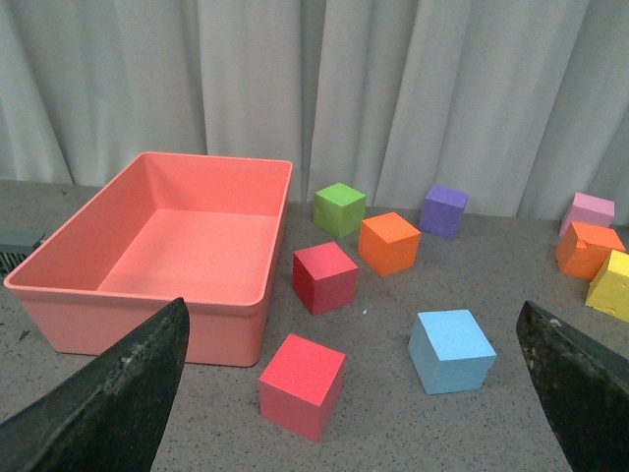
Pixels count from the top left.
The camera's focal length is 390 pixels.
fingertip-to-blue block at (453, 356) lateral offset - Right 4.9 inches
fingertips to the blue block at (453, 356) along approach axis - 7.5 inches
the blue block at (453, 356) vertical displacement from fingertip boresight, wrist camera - Down 8.5 inches
